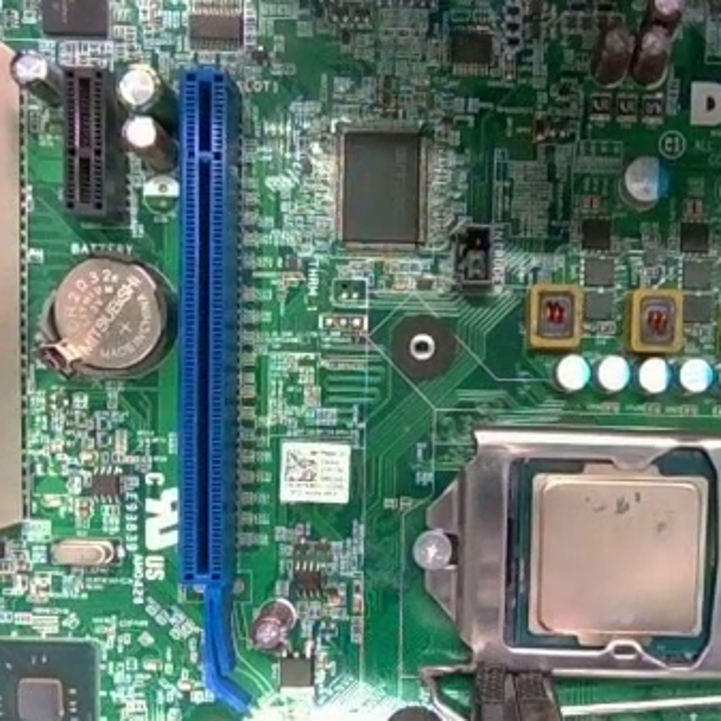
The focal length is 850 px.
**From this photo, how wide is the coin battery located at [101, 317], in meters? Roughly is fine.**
0.02 m wide.

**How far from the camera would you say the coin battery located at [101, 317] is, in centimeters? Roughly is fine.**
Somewhere near 15 cm.

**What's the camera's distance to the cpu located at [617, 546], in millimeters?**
Looks like 157 mm.

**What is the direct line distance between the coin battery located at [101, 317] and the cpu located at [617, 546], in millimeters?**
Somewhere around 103 mm.

